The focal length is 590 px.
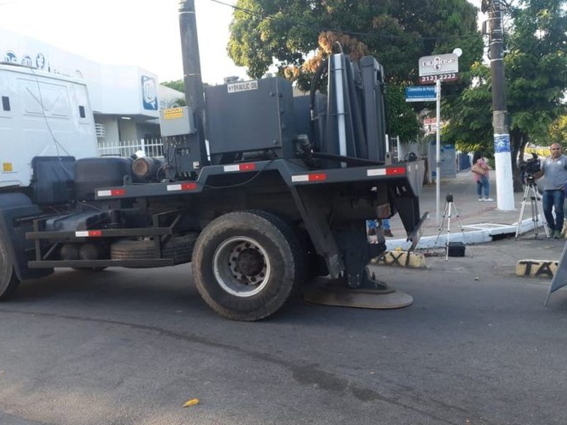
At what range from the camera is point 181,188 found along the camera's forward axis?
242 inches

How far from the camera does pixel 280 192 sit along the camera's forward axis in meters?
6.21

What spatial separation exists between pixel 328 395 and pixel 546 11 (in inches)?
696

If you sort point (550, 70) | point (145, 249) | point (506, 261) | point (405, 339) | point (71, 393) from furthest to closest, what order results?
point (550, 70)
point (506, 261)
point (145, 249)
point (405, 339)
point (71, 393)

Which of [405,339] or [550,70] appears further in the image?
[550,70]

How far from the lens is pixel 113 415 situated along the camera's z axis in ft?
12.8

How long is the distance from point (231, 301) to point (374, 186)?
187 cm

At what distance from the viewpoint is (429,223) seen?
12802mm

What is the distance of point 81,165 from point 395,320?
4301mm

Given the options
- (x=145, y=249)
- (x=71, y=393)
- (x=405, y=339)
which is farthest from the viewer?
(x=145, y=249)

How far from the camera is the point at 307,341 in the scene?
17.7 feet

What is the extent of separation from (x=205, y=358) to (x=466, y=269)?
507 cm

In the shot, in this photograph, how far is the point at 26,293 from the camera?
25.2 feet

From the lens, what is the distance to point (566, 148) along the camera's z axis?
167ft

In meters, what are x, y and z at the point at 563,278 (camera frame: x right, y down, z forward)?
(2.98, 0.70, 6.35)

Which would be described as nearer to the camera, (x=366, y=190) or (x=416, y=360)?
(x=416, y=360)

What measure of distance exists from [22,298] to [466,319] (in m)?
5.35

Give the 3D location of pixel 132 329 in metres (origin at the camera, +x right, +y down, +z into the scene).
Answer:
(-1.51, 1.18, 5.88)

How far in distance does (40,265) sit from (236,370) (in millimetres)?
3309

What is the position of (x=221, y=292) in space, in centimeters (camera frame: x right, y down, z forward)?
(-64, 82, 604)

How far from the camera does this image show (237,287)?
6.10 meters

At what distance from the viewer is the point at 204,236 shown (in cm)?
606

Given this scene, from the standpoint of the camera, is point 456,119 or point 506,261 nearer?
point 506,261
